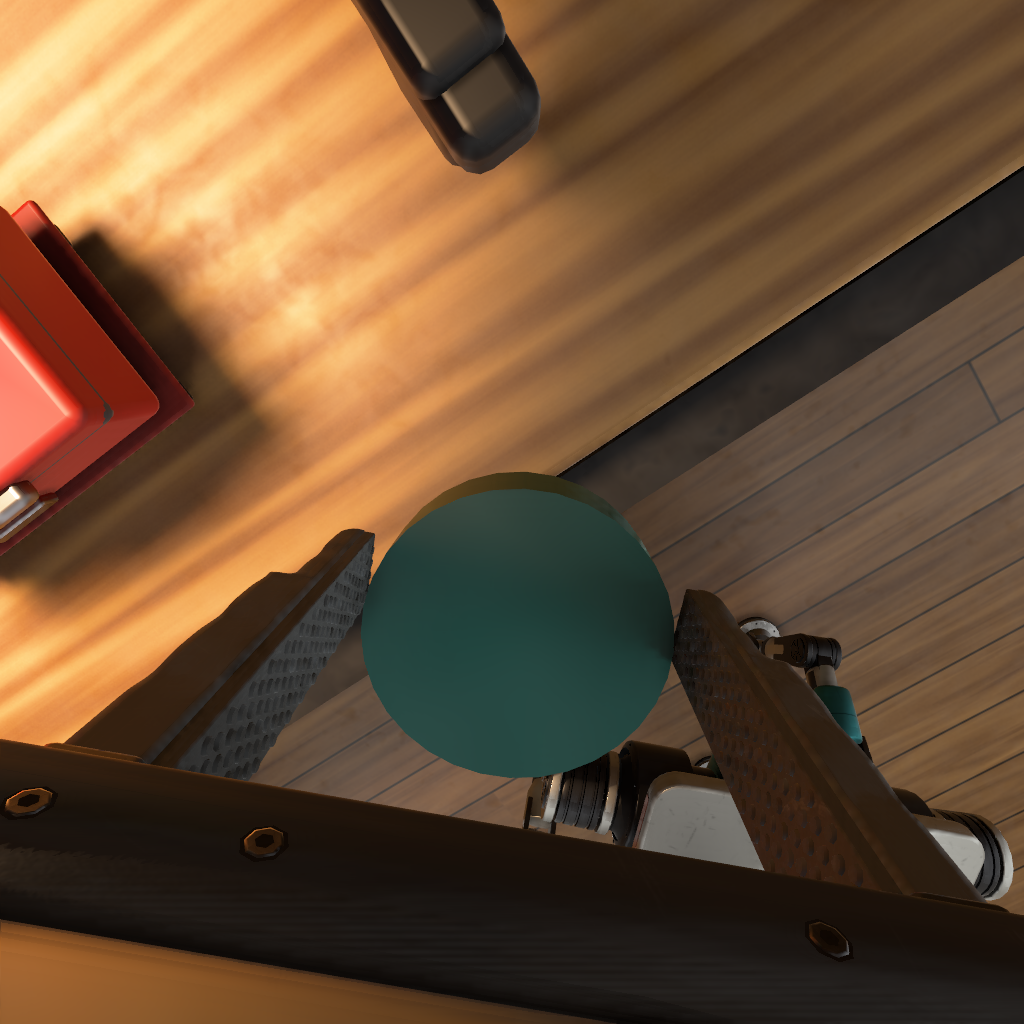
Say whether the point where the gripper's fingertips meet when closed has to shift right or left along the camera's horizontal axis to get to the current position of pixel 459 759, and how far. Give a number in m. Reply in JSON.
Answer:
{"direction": "left", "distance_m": 0.022}

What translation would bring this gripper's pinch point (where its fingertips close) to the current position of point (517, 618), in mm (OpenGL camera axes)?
(-2, -7, 3)

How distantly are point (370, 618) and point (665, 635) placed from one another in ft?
0.307

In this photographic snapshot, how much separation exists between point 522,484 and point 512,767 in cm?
9.6

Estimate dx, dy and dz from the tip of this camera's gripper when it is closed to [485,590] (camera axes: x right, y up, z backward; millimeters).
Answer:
(-12, 2, 5)

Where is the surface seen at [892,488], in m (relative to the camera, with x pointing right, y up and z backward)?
(0.759, 0.047, -1.284)

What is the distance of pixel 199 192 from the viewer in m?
0.493

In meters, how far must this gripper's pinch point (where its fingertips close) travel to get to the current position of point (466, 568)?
0.021

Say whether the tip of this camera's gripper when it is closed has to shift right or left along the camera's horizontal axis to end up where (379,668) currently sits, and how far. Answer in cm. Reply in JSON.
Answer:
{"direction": "left", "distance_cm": 4.7}

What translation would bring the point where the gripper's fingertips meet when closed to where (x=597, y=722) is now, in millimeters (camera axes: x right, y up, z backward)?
(24, -43, -5)

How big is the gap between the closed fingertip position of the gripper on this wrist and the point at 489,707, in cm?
4.0

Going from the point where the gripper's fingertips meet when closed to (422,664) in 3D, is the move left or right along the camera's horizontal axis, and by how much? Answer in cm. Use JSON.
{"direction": "left", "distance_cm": 3.3}

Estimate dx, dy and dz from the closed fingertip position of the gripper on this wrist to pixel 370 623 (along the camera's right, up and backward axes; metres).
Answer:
(-0.049, -0.009, 0.001)

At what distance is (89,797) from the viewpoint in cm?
6.7

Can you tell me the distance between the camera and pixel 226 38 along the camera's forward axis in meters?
0.467

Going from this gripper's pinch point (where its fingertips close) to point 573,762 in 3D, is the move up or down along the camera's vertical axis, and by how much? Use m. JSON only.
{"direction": "down", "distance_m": 0.057}

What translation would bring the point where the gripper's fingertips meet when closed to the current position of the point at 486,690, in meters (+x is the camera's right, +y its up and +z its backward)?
(-0.012, -0.032, -0.003)

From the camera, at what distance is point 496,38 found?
284mm

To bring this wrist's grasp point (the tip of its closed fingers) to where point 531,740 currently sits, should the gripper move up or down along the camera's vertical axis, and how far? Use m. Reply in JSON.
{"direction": "down", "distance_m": 0.049}

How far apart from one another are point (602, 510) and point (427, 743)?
98 millimetres
